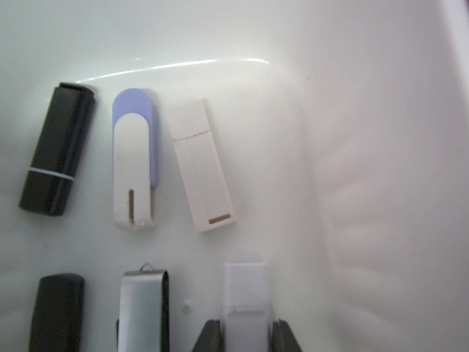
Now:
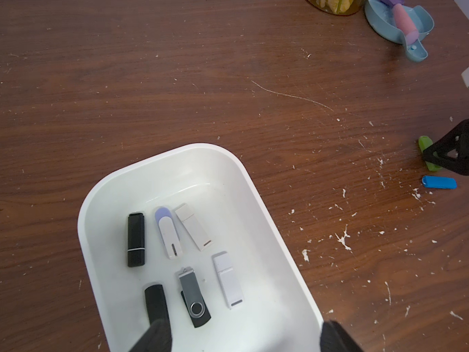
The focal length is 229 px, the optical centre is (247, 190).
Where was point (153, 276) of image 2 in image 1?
[74, 253]
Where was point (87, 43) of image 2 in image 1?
out of view
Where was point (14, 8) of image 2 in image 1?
out of view
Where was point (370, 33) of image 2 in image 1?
out of view
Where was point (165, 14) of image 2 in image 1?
out of view
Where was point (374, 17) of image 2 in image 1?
out of view
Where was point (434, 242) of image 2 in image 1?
out of view
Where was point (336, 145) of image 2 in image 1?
out of view
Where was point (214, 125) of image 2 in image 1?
out of view
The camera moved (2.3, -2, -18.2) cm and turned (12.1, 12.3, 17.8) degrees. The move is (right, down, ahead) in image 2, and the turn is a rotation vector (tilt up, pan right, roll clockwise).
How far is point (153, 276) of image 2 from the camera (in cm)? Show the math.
In image 1: (74, 253)
Lens distortion: small, but non-square pixels can throw off triangulation
Estimated depth ≈ 25.6 cm
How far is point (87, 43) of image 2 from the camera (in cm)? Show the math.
In image 1: out of view, so can't triangulate
Estimated depth ≈ 35.7 cm
